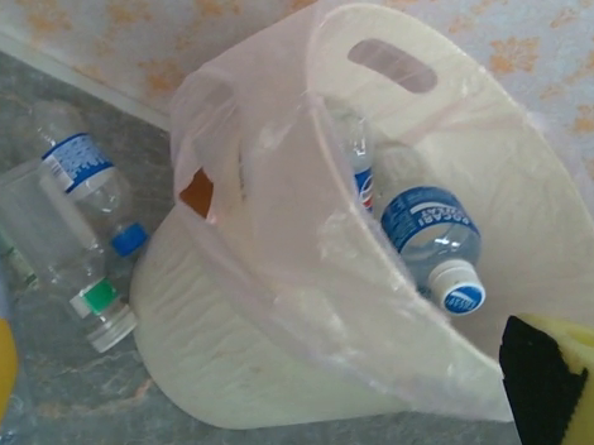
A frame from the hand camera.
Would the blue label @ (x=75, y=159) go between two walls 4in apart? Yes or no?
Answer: yes
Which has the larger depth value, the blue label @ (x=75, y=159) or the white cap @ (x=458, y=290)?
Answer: It's the blue label.
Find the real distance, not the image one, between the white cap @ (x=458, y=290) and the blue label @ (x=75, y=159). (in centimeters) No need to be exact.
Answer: Straight line: 32cm.
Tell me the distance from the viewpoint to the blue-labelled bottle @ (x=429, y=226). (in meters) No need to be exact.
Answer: Close to 0.35m.
